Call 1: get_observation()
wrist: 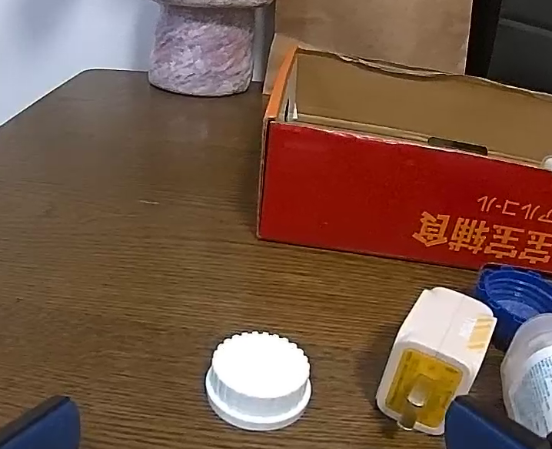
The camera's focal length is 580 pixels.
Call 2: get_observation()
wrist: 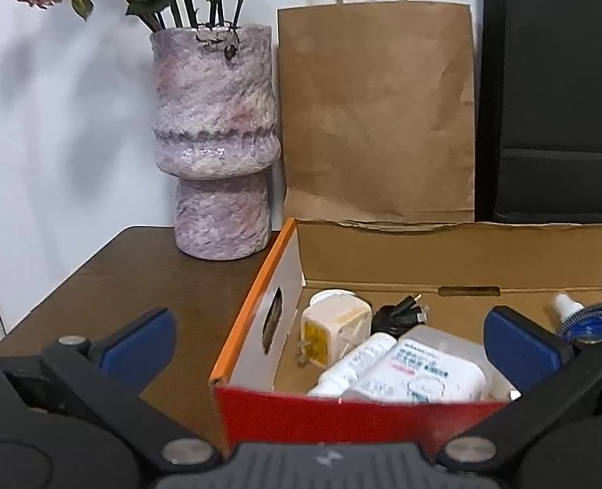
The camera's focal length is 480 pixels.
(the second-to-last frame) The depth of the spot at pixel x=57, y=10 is 642mm.
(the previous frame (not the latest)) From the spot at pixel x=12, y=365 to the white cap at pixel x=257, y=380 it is 103mm.
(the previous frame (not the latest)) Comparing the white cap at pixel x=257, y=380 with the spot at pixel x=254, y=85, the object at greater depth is the spot at pixel x=254, y=85.
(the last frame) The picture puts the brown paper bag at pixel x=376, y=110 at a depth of 469mm.
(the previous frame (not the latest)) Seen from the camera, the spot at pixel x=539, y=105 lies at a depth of 487mm.
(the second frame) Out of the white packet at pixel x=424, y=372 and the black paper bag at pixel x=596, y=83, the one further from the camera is the black paper bag.
